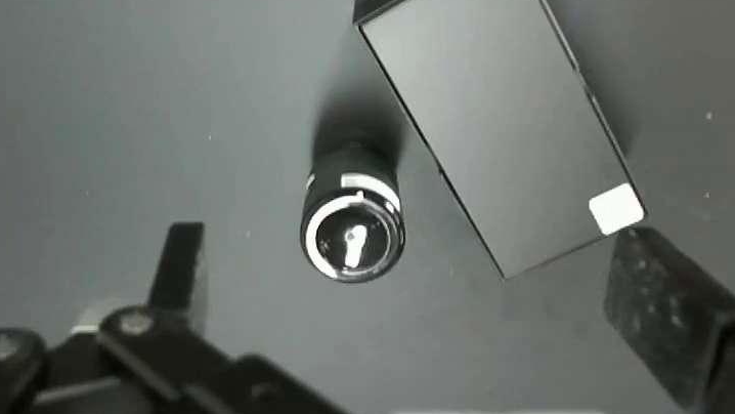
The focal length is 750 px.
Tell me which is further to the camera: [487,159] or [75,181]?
[75,181]

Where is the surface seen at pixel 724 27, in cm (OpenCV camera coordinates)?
(23.3, -12.0, 52.6)

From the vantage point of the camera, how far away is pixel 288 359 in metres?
0.631

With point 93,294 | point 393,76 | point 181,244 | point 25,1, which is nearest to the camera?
point 181,244

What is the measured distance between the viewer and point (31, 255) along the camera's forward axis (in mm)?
593

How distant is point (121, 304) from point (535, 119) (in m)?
0.364

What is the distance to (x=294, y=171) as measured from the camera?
564 mm

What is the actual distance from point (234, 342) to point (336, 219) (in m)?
0.224

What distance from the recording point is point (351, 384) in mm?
642

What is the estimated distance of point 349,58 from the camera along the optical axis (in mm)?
530

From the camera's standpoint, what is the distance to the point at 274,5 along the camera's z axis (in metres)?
0.514

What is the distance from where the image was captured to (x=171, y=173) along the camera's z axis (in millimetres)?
564

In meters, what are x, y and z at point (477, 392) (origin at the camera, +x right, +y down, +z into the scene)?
(0.088, 0.153, 0.644)

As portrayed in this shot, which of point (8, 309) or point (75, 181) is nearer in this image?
point (75, 181)

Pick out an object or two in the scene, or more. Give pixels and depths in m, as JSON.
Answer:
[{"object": "bottle", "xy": [352, 231], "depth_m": 0.452}, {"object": "box", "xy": [500, 102], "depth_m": 0.467}]

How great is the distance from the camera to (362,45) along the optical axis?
0.526 metres

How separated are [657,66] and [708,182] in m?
0.097

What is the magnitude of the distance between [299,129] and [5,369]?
0.460 meters
